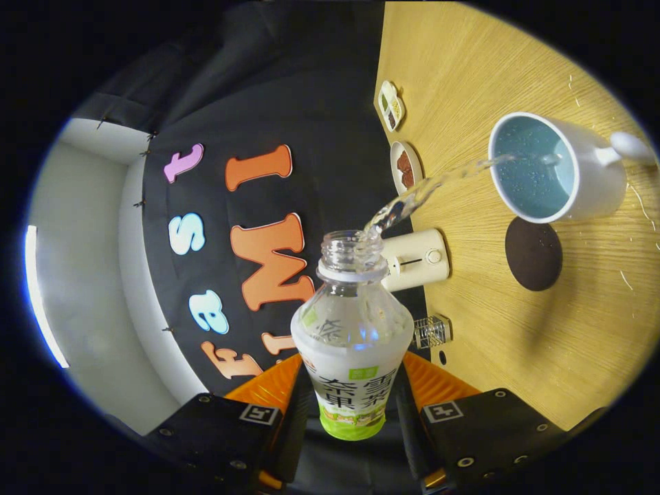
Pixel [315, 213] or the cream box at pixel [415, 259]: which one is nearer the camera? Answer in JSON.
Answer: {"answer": "cream box at pixel [415, 259]"}
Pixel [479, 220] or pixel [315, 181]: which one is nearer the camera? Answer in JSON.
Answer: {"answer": "pixel [479, 220]"}
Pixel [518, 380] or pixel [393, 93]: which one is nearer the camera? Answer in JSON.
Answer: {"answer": "pixel [518, 380]"}
